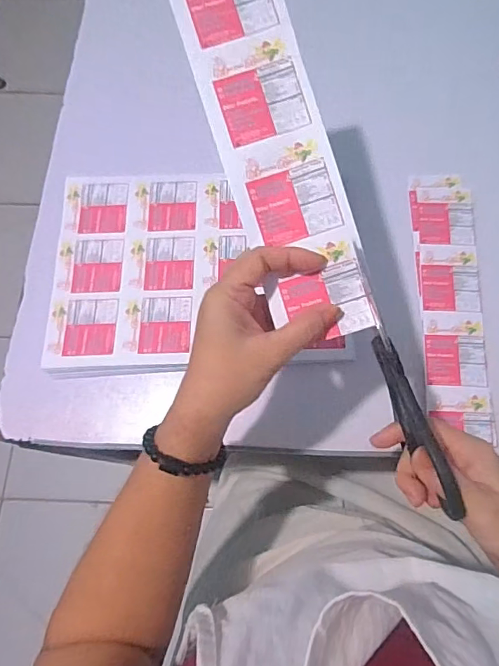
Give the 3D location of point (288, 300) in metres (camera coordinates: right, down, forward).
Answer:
(0.029, -0.023, 0.336)

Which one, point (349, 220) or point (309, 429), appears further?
point (309, 429)

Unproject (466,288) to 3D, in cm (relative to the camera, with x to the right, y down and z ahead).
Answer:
(22.0, -4.6, 46.1)

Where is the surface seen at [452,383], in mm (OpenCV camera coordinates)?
(191, 47, 429)

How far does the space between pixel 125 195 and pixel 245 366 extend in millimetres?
299

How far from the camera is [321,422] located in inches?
17.76

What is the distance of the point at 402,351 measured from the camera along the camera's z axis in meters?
0.451

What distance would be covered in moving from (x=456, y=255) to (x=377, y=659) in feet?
1.203

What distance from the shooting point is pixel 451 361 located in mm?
436

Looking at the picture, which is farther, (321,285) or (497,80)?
(497,80)

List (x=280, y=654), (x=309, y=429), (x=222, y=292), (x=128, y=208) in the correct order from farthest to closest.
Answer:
(x=128, y=208) > (x=309, y=429) > (x=222, y=292) > (x=280, y=654)

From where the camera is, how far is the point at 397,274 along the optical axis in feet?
1.569

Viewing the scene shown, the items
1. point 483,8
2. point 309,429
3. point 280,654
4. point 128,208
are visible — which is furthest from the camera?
point 483,8

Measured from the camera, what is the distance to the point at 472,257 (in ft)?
1.534

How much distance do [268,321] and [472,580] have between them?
21.3cm

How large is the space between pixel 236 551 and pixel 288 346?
258 millimetres

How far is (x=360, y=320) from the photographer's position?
0.325 metres

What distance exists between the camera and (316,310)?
0.315 m

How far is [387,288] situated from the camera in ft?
1.562

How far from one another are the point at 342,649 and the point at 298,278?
22.0cm

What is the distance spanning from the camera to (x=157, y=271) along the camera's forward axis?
49.5 centimetres

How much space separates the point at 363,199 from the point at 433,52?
0.748ft

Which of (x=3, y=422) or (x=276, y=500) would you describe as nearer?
(x=3, y=422)
